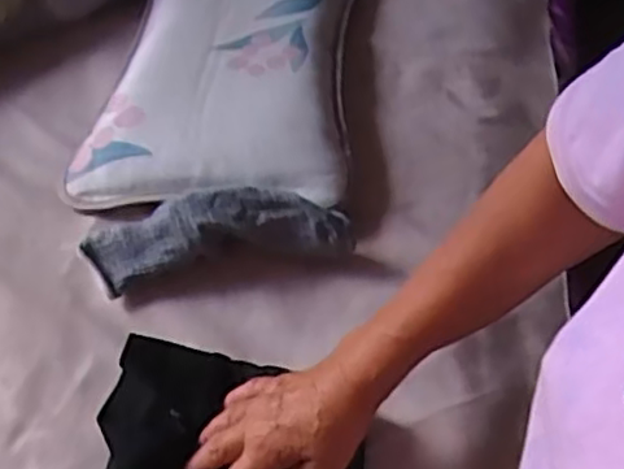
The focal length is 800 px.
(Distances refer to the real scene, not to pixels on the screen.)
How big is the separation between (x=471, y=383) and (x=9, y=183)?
453 millimetres

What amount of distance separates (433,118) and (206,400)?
0.411 meters

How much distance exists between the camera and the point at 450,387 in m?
0.621

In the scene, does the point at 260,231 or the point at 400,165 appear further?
the point at 400,165

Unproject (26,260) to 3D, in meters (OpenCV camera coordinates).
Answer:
(-0.242, 0.022, 0.672)

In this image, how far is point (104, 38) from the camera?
0.907m

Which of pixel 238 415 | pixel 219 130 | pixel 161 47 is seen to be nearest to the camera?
pixel 238 415

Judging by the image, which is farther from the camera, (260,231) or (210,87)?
(210,87)

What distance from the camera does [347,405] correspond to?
494 millimetres

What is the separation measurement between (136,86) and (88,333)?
0.844ft

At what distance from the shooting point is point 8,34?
34.26 inches

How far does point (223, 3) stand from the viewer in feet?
2.861

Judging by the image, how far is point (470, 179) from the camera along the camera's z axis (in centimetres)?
78.2

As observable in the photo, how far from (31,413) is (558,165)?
410 millimetres

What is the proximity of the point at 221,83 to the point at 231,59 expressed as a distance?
4.0 cm

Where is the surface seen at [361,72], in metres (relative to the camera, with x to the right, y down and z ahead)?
(0.053, -0.175, 0.863)

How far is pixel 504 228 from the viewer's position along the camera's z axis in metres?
0.449

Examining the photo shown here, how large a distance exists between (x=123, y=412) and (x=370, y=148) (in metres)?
0.357

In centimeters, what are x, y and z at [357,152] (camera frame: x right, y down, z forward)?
(4.4, -7.9, 76.8)

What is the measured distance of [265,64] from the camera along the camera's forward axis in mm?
797

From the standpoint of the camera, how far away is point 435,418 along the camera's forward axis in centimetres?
59.4

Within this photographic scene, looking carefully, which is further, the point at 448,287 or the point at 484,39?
the point at 484,39

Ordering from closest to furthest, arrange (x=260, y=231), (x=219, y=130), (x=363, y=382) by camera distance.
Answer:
(x=363, y=382) → (x=260, y=231) → (x=219, y=130)
